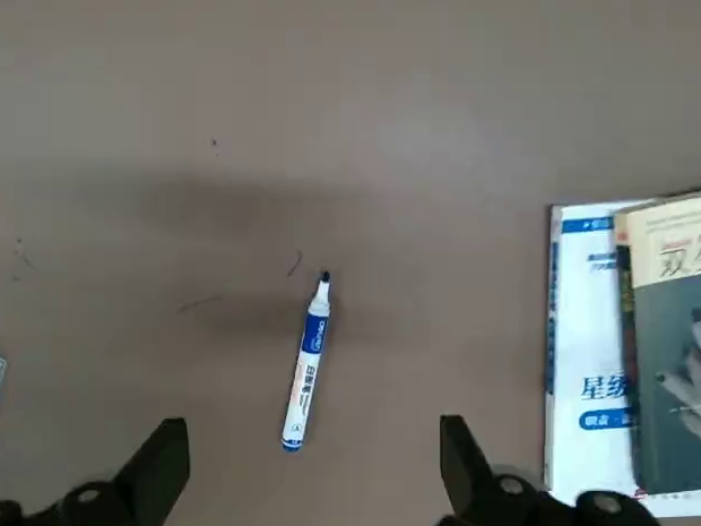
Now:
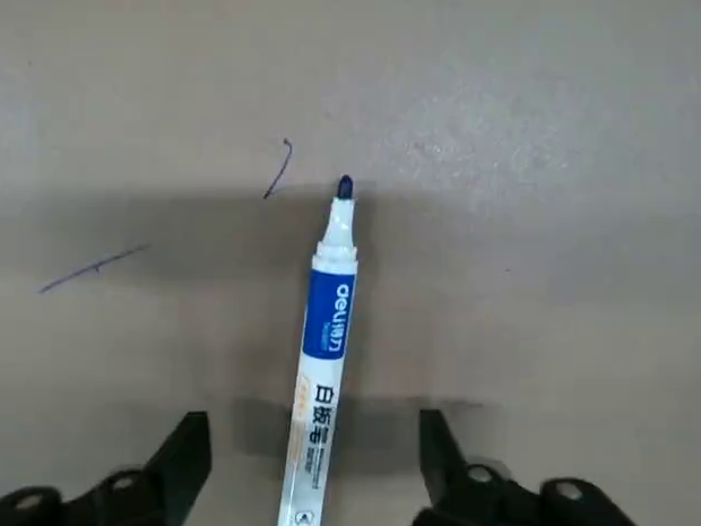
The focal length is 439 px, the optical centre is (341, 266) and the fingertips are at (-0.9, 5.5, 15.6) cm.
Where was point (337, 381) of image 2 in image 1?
[316, 364]
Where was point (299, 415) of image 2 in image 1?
[297, 380]
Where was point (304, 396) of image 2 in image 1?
[301, 370]
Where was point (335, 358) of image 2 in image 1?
[316, 353]
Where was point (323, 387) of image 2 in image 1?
[310, 366]
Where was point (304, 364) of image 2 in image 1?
[302, 356]
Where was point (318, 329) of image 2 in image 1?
[309, 340]
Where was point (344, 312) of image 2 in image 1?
[322, 333]
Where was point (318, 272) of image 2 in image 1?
[311, 315]
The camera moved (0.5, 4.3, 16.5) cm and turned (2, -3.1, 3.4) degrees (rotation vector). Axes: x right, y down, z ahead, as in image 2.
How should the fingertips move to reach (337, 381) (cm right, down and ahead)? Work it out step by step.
Same point in image 1: (316, 364)
Lens distortion: small
Without the rotation = (316, 364) rotated by (-2, 3.1, -3.4) degrees = (346, 381)
Parallax in x = 346 - 337 = 9 px, too small to triangulate
Estimated depth ≈ 14.5 cm
Right of the camera = (x - centre x) · depth / focal length = (337 - 341) · 14.5 / 439 = -0.1 cm
Down from the camera = (y - centre y) · depth / focal length = (381 - 266) · 14.5 / 439 = 3.8 cm
From the fingertips = (right, down, depth) - fingertips = (-0.1, 3.8, 14.5) - (-0.9, 5.5, 15.6) = (0.8, -1.7, -1.1) cm
Between the fingers? maybe
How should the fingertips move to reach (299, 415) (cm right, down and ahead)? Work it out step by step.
Same point in image 1: (297, 380)
Lens distortion: small
Without the rotation = (297, 380) rotated by (-2, 3.1, -3.4) degrees = (328, 398)
Parallax in x = 328 - 299 = 29 px
Pixels from centre = 328 - 341 = -13 px
Depth = (focal length · move right - pixels from centre · move ahead) / parallax = (439 · 0.5 - (-13) · 16.5) / 29 = (219.5 - (-214.5)) / 29 = 434 / 29 = 15.0 cm
Right of the camera = (x - centre x) · depth / focal length = (299 - 341) · 15.0 / 439 = -1.4 cm
Down from the camera = (y - centre y) · depth / focal length = (415 - 266) · 15.0 / 439 = 5.1 cm
From the fingertips = (right, down, depth) - fingertips = (-1.4, 5.1, 15.0) - (-0.9, 5.5, 15.6) = (-0.5, -0.4, -0.6) cm
Between the fingers? yes
